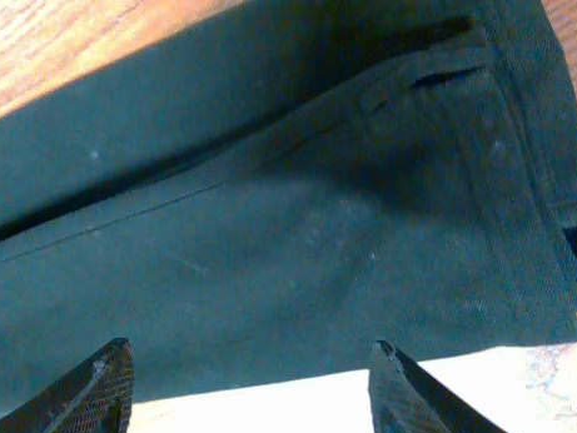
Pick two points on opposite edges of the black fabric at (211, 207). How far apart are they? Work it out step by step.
Physical size: about 17.6 cm
Edges: (186, 32), (237, 384)
Size in pixels = sqrt((237 - 186)^2 + (384 - 32)^2) = 356 px
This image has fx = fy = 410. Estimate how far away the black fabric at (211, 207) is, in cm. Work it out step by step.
Distance from the camera = focal length * physical size / size in pixels = 410 * 17.6 / 356 = 20.3 cm
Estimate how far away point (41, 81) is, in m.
0.227
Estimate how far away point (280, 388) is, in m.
0.201
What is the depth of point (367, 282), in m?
0.180
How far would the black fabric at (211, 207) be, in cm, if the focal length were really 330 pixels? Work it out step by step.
Distance from the camera = focal length * physical size / size in pixels = 330 * 17.6 / 356 = 16.3 cm
